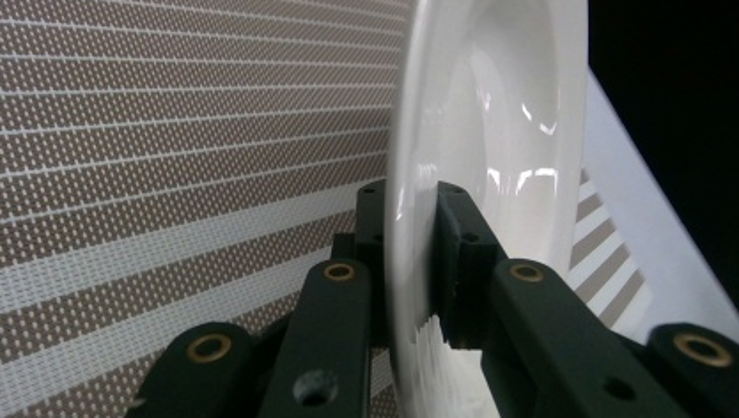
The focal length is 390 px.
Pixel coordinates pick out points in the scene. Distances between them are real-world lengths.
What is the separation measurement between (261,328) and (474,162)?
107 mm

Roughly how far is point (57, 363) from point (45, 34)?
0.102 metres

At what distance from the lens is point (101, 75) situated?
12.8 centimetres

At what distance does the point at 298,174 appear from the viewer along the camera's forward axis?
0.157 metres

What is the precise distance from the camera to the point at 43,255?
10.1 centimetres

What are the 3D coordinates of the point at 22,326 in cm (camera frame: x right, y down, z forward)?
(-8.5, 2.9, 9.3)

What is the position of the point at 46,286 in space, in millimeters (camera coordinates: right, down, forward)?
(-83, 20, 99)

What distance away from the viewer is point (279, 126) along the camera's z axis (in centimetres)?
16.1

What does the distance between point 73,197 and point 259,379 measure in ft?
0.286

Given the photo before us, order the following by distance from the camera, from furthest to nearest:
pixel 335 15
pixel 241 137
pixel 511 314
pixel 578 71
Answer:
pixel 335 15 > pixel 578 71 > pixel 241 137 > pixel 511 314

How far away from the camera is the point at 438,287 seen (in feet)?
0.297

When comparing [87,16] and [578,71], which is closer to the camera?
[87,16]

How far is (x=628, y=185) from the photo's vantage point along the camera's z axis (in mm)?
373

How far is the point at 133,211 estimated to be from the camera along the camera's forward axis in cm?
11.7

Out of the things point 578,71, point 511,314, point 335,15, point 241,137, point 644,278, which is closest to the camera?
point 511,314

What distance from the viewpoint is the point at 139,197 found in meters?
0.119

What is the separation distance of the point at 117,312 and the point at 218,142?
0.066m

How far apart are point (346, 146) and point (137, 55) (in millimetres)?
88

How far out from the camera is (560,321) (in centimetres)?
6.1

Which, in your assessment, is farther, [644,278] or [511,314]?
[644,278]

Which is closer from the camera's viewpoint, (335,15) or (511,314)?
(511,314)

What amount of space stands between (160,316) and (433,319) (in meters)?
0.078

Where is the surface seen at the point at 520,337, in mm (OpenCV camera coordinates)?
(25, 21, 62)
